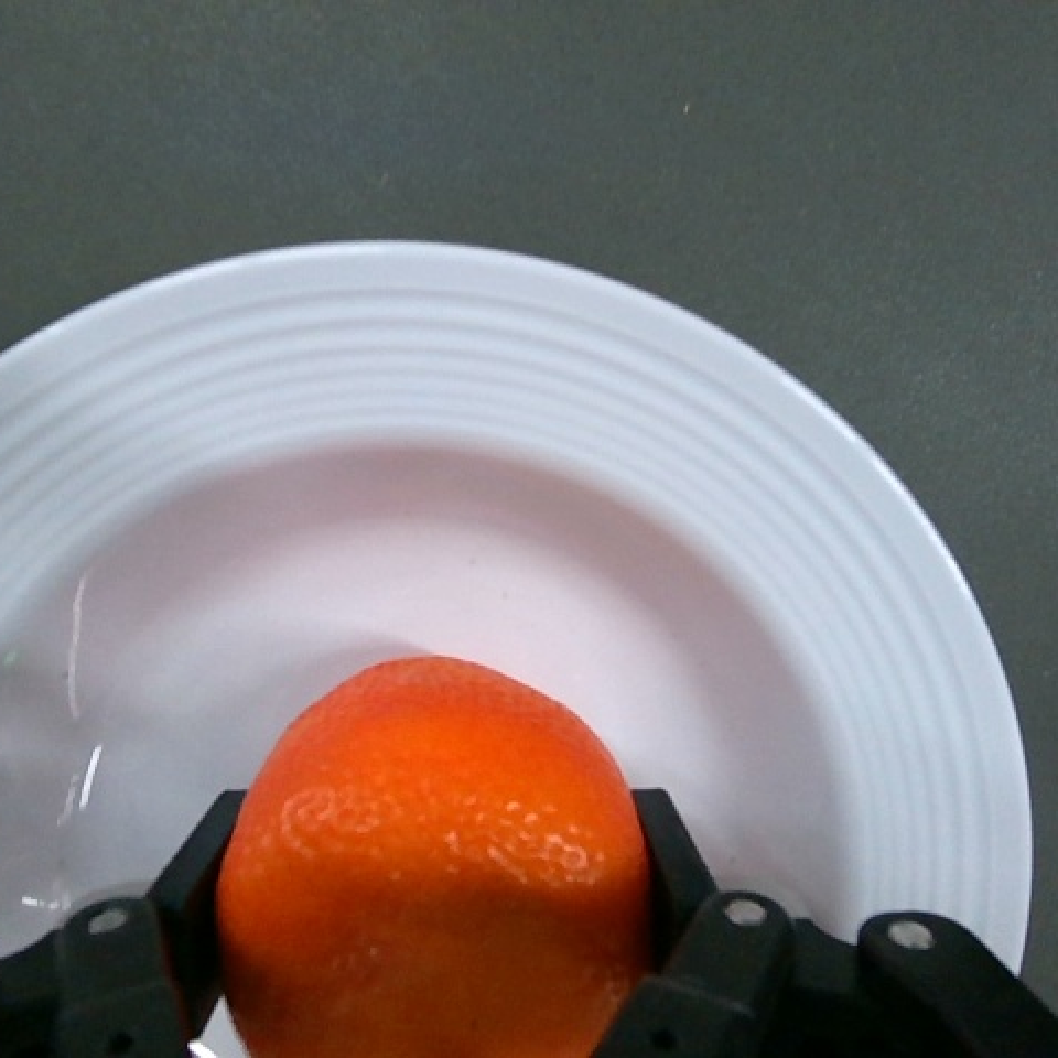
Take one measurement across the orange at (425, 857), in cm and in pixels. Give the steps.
Actual size: about 6.1 cm
Endpoints: (225, 857), (646, 857)
Size in the image = 646 - 225 = 421 px
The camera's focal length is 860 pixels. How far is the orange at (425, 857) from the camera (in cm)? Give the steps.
Depth = focal length * actual size / size in the image = 860 * 6.1 / 421 = 12.5 cm
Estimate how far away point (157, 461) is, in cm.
13.7
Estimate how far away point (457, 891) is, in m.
0.11
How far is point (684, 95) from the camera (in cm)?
16.2
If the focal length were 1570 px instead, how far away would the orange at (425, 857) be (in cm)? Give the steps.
Depth = focal length * actual size / size in the image = 1570 * 6.1 / 421 = 22.7 cm
